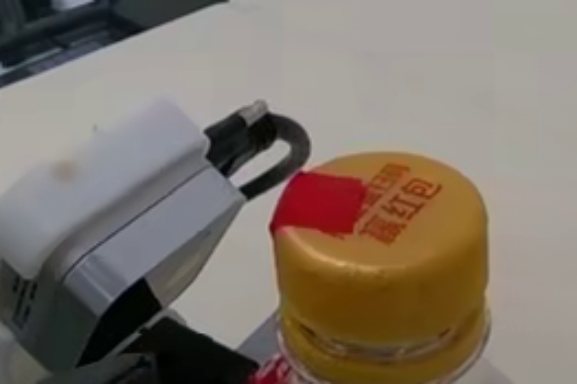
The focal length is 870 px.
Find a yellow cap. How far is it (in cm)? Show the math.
Location: (380, 288)
Opposite edges: (277, 270), (485, 270)
Size in the image = 485 - 277 = 208 px
Real size ≈ 2.8 cm
Distance from the camera = focal length × real size / size in the image = 870 × 2.8 / 208 = 11.7 cm
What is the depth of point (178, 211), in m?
0.16
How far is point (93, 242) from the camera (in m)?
0.15
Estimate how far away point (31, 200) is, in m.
0.15
